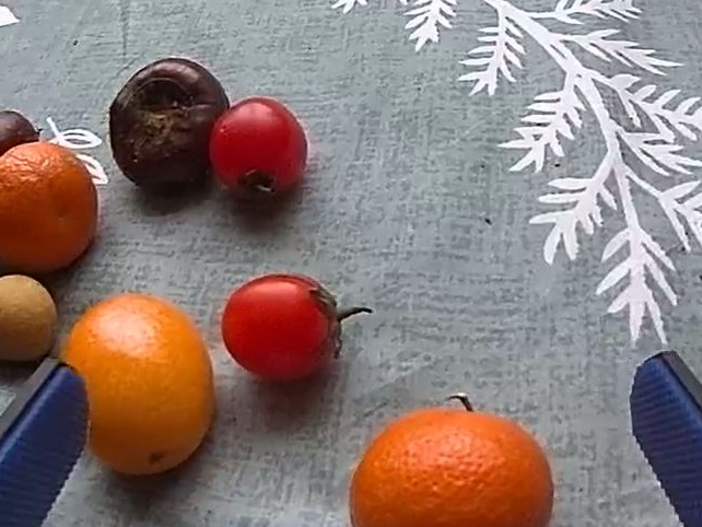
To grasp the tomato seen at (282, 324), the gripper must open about 1.1 in.
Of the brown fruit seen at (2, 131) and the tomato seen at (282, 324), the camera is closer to the tomato.
